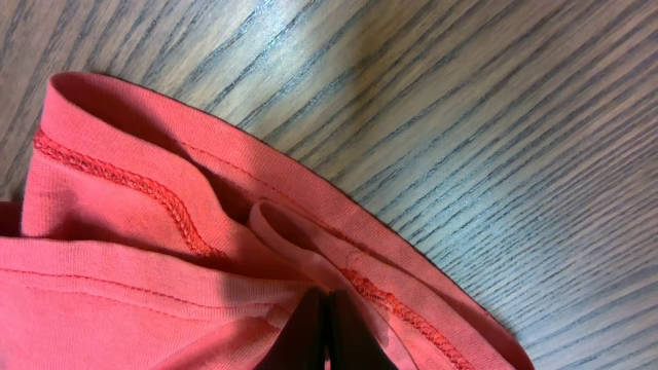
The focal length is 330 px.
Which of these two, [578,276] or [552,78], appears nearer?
[552,78]

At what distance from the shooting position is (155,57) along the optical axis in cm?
9.7

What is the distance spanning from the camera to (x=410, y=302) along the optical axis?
0.408ft

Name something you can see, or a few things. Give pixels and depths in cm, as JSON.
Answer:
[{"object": "stitched hem", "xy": [154, 195], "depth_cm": 11.2}]

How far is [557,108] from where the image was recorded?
0.319ft

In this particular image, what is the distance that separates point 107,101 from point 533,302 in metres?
0.17

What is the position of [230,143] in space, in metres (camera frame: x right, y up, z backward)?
(-0.030, 0.013, -0.106)

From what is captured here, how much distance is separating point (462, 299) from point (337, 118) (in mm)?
84

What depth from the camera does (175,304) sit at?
125 millimetres

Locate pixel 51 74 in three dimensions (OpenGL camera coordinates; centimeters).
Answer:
(-8.3, 3.3, -10.0)

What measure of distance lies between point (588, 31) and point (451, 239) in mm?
72

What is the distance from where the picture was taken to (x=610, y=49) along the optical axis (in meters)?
0.09

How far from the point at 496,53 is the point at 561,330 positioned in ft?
0.37

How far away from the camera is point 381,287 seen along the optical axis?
0.12m

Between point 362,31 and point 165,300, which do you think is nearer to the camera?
point 362,31

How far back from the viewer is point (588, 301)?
0.413ft

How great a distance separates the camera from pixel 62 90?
0.10 metres

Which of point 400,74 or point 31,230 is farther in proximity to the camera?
point 31,230
